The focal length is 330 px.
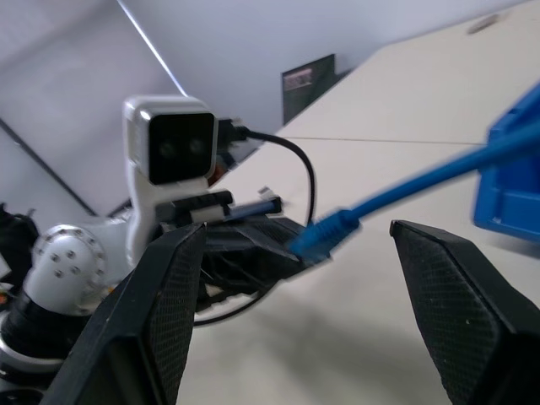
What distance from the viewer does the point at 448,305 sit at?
71 mm

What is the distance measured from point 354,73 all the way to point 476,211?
62.9 cm

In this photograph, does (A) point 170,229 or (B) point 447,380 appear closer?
(B) point 447,380

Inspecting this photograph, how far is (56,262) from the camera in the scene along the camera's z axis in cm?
23.7

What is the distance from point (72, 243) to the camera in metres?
0.237

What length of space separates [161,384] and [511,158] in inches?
3.38

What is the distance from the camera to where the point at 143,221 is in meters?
0.183

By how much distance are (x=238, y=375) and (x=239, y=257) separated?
0.181m

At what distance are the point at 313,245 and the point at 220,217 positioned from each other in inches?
3.16

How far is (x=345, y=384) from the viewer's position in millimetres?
218

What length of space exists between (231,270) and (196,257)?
0.061 metres

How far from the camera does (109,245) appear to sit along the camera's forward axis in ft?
0.801

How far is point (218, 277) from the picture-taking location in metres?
0.160

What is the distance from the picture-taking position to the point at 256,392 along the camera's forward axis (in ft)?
0.833

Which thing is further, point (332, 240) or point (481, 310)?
point (332, 240)

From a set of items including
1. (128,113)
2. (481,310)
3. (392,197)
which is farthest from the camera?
(128,113)

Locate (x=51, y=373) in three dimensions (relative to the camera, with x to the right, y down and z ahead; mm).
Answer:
(-169, 132, 260)

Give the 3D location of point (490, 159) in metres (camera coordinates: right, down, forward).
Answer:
(0.050, -0.010, 0.073)

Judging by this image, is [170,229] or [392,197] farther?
[170,229]

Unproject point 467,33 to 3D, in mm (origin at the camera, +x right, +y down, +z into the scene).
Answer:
(359, -309, 583)

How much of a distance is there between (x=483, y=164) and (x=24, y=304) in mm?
303

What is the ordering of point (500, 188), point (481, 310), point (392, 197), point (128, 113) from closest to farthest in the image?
1. point (481, 310)
2. point (392, 197)
3. point (128, 113)
4. point (500, 188)

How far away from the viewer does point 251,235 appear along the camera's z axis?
0.483 feet
